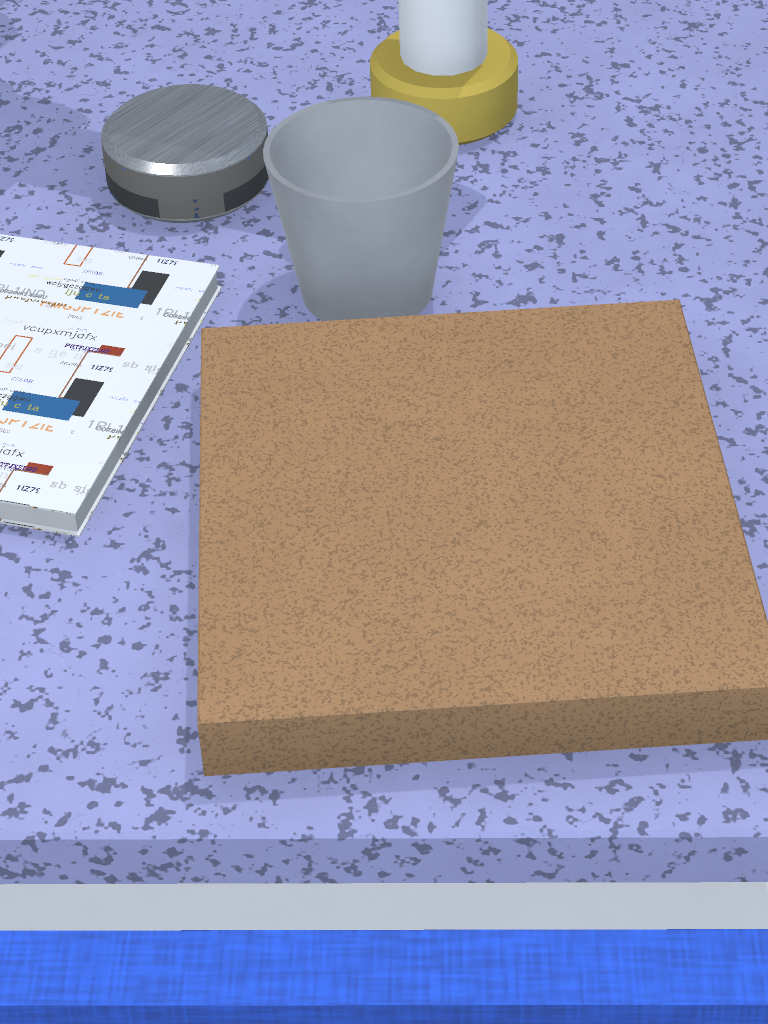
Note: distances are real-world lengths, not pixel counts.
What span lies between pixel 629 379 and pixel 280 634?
0.692ft

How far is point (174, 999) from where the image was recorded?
463 mm

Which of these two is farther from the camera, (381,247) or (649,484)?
(381,247)

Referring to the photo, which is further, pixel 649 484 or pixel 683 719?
pixel 649 484

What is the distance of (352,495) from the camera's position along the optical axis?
87.7cm

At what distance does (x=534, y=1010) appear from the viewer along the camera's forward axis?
460 millimetres

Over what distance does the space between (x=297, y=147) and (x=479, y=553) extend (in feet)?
0.855

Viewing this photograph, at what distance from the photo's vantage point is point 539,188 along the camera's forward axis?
1.098 metres

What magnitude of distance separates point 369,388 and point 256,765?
0.656ft

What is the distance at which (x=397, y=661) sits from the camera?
0.806 metres

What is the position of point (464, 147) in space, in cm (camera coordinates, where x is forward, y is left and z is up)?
(112.9, -4.3, 19.3)

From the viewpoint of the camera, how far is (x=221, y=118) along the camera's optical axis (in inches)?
43.00

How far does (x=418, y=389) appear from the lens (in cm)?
92.8

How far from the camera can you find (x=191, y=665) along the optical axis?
2.791 ft

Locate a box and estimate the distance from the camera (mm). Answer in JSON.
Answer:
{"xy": [467, 542], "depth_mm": 854}

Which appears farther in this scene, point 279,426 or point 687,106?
point 687,106

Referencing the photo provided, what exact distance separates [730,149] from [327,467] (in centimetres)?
35.2

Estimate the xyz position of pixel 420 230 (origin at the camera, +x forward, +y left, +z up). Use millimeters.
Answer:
(975, -17, 128)
